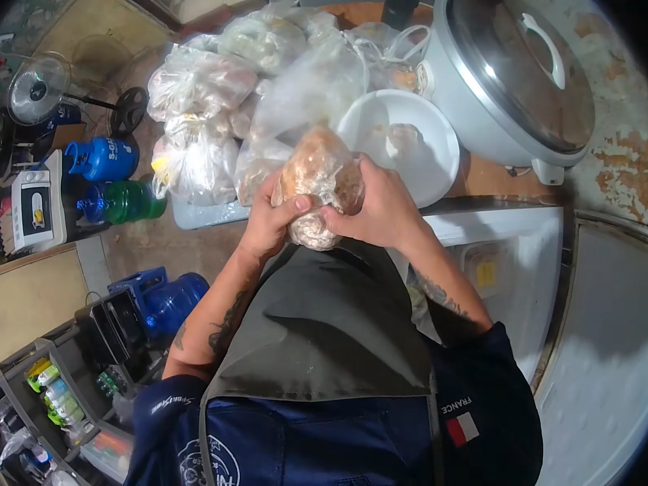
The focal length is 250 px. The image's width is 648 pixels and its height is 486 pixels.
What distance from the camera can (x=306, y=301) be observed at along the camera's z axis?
0.952 feet

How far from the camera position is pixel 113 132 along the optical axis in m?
1.342

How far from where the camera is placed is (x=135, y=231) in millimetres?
1470

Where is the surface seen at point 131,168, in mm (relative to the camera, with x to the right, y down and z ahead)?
(-1424, -586, 1412)

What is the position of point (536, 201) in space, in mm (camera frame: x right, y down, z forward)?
(838, -171, 705)

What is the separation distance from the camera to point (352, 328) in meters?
0.243

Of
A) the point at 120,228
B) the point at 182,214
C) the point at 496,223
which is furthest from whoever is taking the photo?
the point at 120,228

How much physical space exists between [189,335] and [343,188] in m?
0.289

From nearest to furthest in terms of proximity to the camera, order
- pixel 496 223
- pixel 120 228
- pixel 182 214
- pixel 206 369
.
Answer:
pixel 206 369 < pixel 496 223 < pixel 182 214 < pixel 120 228

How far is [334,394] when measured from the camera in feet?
0.574

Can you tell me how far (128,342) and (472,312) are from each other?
1.536 metres

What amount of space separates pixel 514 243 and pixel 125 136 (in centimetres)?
236.6

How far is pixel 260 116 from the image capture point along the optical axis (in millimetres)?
511

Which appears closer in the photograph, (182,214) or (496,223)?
(496,223)

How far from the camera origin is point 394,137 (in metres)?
0.514

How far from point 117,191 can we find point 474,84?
1.563m

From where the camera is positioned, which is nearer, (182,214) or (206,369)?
(206,369)

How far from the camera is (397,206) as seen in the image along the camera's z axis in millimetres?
285

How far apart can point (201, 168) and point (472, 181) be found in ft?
2.185

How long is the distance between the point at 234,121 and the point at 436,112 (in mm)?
448

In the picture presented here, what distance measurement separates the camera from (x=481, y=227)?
2.092 feet

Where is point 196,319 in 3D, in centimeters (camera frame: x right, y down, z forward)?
(-18.0, 10.8, 30.9)
